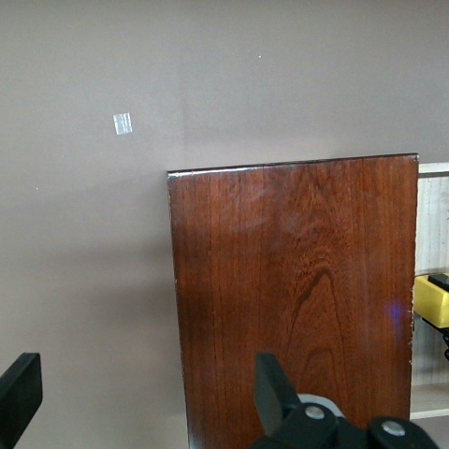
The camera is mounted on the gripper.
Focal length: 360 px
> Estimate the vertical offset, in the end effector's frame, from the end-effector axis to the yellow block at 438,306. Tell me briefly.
Go 56mm down.
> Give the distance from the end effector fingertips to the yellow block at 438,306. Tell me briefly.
Distance from the fingertips to the yellow block at 438,306: 431mm.
